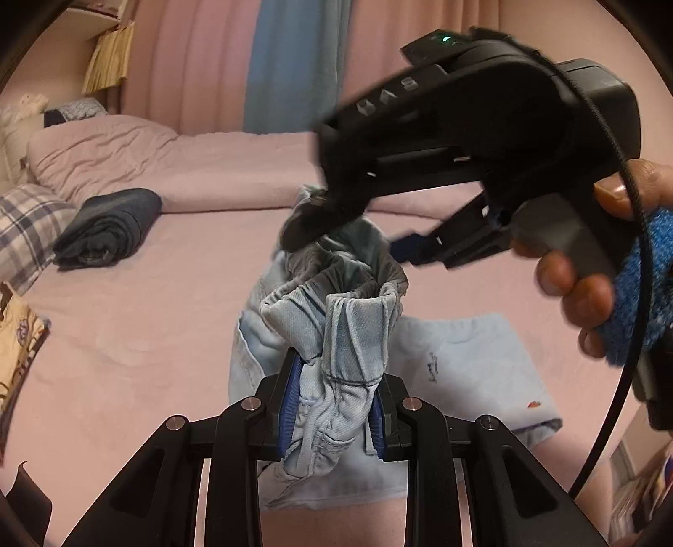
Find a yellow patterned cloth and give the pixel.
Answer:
(16, 349)

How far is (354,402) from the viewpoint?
0.302 feet

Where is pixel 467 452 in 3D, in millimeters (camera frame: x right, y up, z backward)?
(42, -52, -63)

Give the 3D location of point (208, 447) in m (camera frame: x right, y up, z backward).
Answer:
(-0.039, -0.049, -0.062)

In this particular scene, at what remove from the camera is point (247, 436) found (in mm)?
63

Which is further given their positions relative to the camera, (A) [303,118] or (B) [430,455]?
(A) [303,118]

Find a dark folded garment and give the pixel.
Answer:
[109, 227]

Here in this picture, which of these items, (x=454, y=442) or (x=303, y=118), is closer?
(x=454, y=442)

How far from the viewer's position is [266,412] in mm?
75

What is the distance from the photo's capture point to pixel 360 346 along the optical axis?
89 millimetres

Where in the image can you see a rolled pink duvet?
[168, 164]

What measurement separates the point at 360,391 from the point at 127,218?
0.45 m

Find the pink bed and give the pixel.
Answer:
(168, 315)

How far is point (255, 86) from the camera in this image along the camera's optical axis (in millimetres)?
1020

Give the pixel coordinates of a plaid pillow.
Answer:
(21,227)

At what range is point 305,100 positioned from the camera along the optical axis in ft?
3.61

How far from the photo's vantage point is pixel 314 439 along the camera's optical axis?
9.9cm

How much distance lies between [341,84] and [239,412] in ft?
4.72

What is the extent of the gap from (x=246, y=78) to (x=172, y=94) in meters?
0.42

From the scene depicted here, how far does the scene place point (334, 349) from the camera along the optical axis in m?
0.09

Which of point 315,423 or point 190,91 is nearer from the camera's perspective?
point 315,423

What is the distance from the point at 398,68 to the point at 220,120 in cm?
101.2
